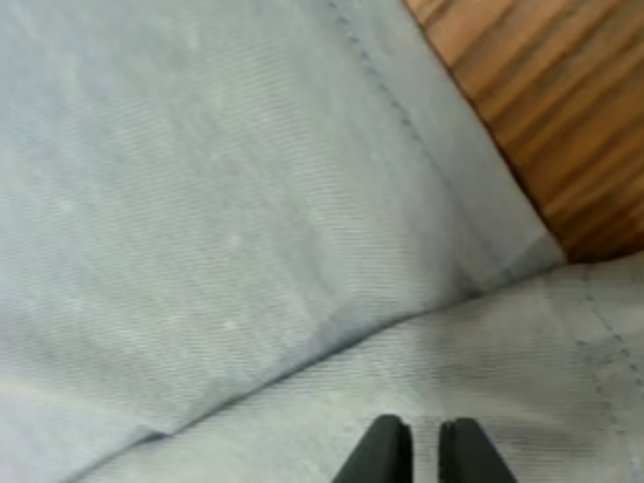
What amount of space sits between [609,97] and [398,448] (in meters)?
0.056

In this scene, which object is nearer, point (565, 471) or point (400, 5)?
point (400, 5)

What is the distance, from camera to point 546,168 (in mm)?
99

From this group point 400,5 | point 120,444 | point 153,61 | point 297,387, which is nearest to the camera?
point 400,5

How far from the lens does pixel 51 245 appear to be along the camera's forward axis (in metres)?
0.150

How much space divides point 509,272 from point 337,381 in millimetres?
44

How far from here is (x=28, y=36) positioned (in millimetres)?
125

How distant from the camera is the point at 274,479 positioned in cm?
15.9

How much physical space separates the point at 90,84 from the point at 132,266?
38 mm

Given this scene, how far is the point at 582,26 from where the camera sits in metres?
0.087

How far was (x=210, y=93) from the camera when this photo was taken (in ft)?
0.379

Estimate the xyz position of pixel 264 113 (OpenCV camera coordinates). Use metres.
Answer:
(-0.009, -0.021, 0.113)

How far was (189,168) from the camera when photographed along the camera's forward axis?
0.411ft

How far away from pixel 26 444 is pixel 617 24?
6.91 inches

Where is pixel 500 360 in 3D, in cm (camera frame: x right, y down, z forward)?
(3.2, 2.1, 11.8)

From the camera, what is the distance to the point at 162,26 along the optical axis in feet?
0.371

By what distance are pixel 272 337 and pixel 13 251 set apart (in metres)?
0.061

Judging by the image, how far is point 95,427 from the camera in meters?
0.175

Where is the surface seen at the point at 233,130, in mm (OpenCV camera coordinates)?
(-15, -19, 117)

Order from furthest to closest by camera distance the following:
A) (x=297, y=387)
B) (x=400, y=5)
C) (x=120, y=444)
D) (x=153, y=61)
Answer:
(x=120, y=444) > (x=297, y=387) > (x=153, y=61) > (x=400, y=5)

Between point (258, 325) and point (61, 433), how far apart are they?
0.246ft

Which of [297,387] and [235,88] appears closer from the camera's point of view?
[235,88]

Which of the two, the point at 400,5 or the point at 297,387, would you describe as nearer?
the point at 400,5
